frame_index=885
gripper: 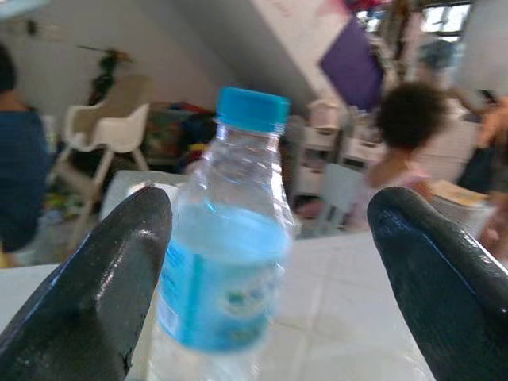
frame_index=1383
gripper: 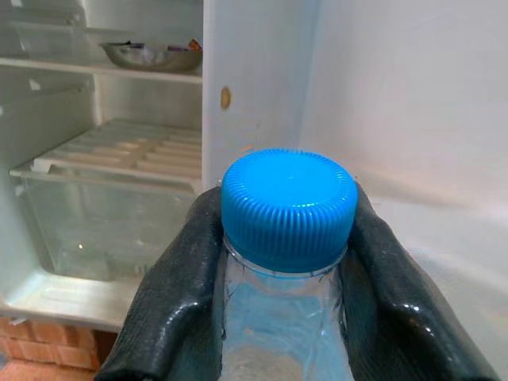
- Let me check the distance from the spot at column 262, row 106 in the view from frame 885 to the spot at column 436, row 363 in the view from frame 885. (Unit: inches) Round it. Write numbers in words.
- Four inches.
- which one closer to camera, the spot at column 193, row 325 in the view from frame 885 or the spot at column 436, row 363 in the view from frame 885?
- The spot at column 436, row 363 in the view from frame 885.
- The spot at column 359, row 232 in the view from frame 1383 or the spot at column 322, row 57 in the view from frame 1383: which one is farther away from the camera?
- The spot at column 322, row 57 in the view from frame 1383.
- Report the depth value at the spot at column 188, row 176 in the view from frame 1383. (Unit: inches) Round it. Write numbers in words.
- Twenty inches.
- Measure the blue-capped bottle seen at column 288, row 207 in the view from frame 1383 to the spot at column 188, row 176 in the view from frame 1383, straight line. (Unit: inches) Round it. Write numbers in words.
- Eighteen inches.
